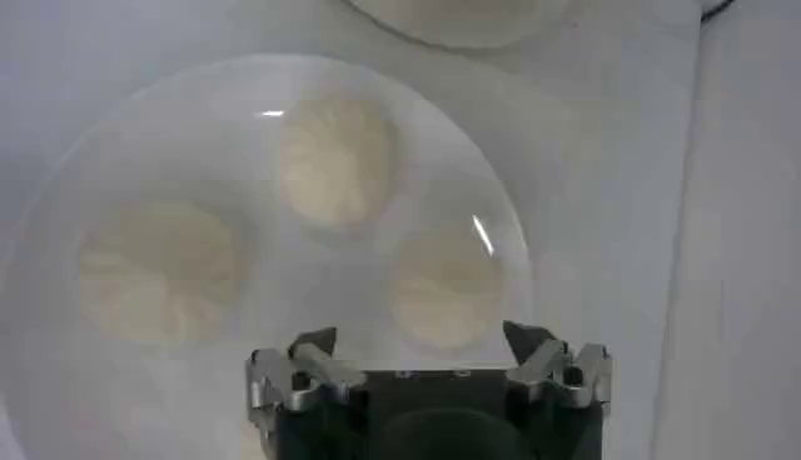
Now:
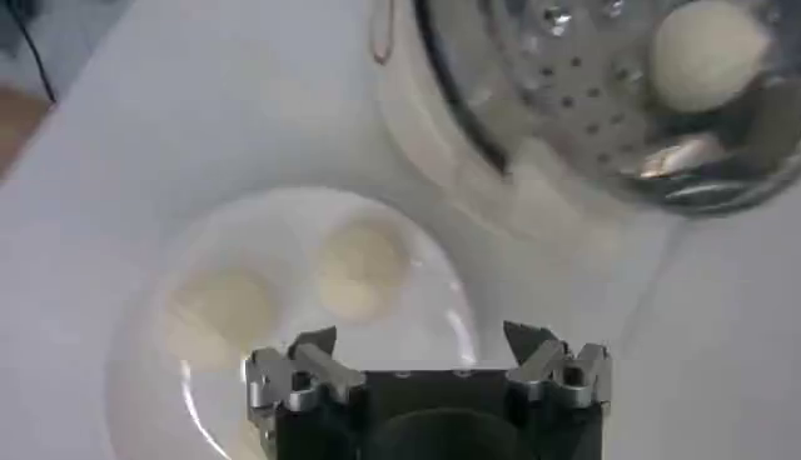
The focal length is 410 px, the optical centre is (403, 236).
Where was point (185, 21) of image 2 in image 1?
out of view
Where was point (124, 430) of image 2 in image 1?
out of view
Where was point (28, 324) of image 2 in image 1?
out of view
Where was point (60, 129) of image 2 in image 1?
out of view
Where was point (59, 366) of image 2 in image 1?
out of view
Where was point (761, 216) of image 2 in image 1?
out of view
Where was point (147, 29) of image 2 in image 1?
out of view
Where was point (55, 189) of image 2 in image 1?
out of view
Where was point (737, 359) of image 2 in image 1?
out of view
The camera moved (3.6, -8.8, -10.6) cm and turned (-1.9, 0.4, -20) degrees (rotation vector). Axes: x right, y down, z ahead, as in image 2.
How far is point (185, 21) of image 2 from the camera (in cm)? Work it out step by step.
In image 1: out of view, so can't triangulate
Depth by eye ≈ 33.3 cm
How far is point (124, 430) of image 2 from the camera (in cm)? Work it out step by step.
In image 1: out of view, so can't triangulate
Depth by eye ≈ 33.1 cm
